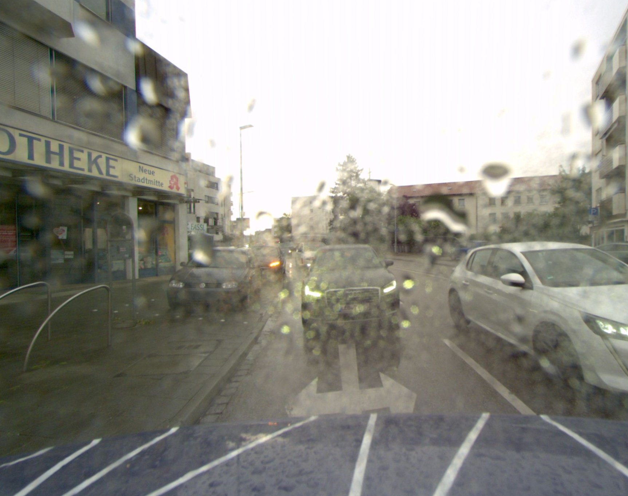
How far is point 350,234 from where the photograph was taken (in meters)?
55.7

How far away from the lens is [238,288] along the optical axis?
7993mm

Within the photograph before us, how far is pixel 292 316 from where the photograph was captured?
7.93 metres

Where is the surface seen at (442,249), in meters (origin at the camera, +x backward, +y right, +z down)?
(-33.71, 14.01, 0.13)

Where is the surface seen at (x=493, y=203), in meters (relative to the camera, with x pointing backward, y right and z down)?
(-49.46, 29.47, -7.14)

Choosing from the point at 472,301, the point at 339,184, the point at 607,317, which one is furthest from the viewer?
the point at 339,184

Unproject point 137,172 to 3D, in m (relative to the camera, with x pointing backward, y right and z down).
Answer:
(-13.50, -6.17, -2.72)

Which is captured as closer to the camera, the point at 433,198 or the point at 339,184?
the point at 433,198

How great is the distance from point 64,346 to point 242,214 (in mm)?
14575

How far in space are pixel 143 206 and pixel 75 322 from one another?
26.6 ft

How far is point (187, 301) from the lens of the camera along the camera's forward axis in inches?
299

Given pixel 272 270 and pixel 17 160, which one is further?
pixel 272 270

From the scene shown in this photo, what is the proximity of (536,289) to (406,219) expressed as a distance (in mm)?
37933

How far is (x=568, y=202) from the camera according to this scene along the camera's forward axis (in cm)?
2818

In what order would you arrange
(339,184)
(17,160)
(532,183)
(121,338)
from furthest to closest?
(339,184) → (532,183) → (17,160) → (121,338)

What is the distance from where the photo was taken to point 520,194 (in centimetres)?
4723

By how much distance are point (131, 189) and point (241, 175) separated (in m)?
7.28

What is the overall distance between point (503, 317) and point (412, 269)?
14157 mm

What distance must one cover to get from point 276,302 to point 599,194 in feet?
86.7

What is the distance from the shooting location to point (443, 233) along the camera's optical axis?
35.6 m

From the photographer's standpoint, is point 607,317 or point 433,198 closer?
point 607,317

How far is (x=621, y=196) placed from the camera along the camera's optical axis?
1570cm

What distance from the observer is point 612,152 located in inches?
749
